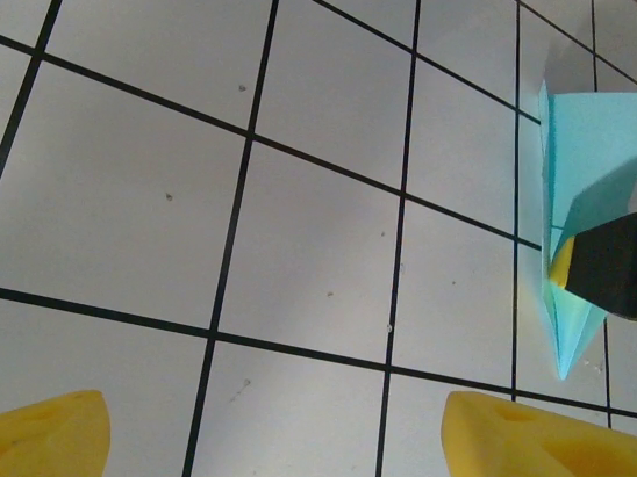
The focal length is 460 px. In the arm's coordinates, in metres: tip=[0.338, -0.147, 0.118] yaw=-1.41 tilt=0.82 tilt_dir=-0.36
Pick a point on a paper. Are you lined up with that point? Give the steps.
Paper: pixel (591, 130)
Spot straight below the gripper: (147, 381)
Gap right in the image ~ 0.315 m
Gap up in the image ~ 0.176 m
Image right, in the arm's axes = (cos(yaw), sin(yaw)) = (cos(-1.41), sin(-1.41)) = (0.160, -0.987)
Image up, in the arm's axes = (-sin(yaw), cos(yaw)) = (0.987, 0.160)
Move = gap right * image right + gap up * image up = 0.315 * (0.160, -0.987) + 0.176 * (0.987, 0.160) = (0.224, -0.283) m
Goal = tip + move = (0.338, -0.147) + (0.224, -0.283) = (0.562, -0.430) m
Length of the move = sqrt(0.224**2 + (-0.283)**2) = 0.361 m
Lined up (within 0.02 m)? 0.361 >= 0.02, so no
